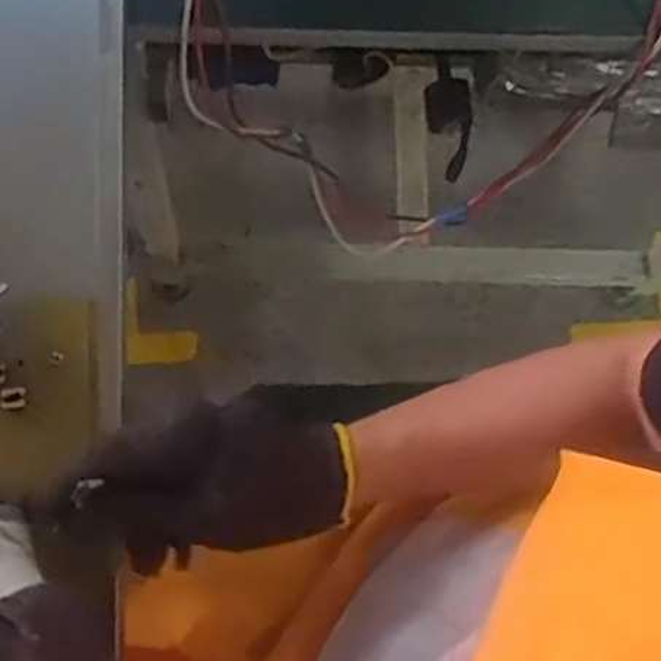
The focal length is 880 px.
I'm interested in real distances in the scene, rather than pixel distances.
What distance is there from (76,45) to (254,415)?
0.305 meters

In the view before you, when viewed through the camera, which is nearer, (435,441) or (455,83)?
(435,441)

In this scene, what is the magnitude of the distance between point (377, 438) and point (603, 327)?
3.547 ft

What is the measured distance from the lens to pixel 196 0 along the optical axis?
58.4 cm

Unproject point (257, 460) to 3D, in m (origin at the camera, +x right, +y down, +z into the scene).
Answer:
(-0.036, 0.063, 0.425)

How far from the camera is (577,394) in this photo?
0.452 meters

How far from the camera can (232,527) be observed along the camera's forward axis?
425 millimetres

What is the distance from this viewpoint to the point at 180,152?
1.132 metres

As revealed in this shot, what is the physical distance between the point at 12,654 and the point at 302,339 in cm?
103.2

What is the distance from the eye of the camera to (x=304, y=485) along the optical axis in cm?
43.4

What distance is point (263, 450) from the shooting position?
1.403 feet

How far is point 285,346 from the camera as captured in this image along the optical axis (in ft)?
4.529

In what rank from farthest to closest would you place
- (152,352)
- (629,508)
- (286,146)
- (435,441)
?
(152,352), (286,146), (435,441), (629,508)

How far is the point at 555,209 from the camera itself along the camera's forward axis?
5.313 ft

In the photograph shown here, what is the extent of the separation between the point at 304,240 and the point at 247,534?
33.42 inches

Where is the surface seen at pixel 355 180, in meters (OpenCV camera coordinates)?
(0.041, -0.252, 1.475)

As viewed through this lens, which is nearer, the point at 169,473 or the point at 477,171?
the point at 169,473

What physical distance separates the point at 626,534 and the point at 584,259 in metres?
1.035

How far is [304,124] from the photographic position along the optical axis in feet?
4.563

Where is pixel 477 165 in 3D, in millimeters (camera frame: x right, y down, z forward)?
(258, -290, 1565)

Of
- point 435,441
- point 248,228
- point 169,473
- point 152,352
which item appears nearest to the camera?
point 169,473

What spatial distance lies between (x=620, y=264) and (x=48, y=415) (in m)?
0.990

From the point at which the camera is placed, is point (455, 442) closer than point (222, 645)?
Yes
